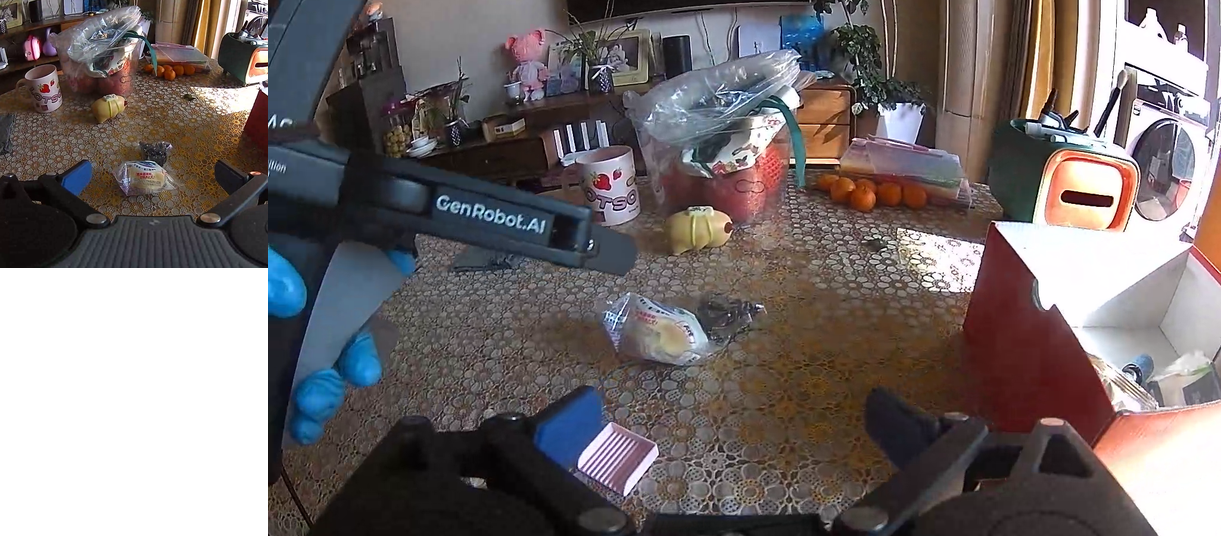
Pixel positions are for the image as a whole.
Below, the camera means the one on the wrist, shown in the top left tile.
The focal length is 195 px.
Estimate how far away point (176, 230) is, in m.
0.05
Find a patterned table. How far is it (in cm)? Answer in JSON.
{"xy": [182, 118], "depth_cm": 43.5}
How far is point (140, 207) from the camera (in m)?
0.26
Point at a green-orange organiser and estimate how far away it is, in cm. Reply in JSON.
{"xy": [246, 61], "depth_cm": 51.4}
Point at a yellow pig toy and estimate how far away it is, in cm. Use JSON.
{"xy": [109, 106], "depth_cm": 38.9}
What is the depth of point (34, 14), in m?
1.34
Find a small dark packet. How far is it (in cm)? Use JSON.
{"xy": [155, 149], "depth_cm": 32.9}
